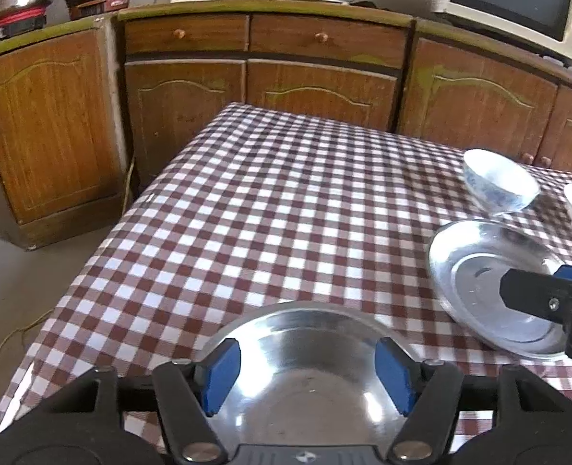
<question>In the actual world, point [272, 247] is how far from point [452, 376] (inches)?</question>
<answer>12.4 inches</answer>
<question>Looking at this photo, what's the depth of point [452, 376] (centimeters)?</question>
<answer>8.4 centimeters</answer>
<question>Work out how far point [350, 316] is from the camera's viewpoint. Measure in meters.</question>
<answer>0.259 meters</answer>
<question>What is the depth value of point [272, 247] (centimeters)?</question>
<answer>39.2 centimeters</answer>
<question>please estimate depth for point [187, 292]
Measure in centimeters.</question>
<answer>32.8 centimeters</answer>
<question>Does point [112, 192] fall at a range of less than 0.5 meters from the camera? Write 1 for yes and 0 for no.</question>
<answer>0</answer>
